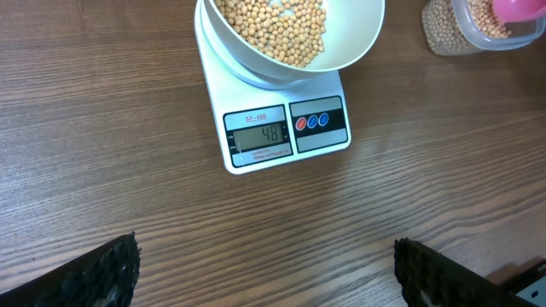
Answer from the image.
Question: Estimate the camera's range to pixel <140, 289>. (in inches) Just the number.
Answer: 9.8

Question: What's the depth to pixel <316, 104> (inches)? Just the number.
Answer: 12.2

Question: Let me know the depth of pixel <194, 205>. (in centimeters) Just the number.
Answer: 27.4

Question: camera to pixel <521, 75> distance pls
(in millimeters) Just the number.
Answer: 476

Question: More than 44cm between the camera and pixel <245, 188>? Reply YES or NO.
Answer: NO.

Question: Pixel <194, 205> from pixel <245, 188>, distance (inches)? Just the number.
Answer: 2.1

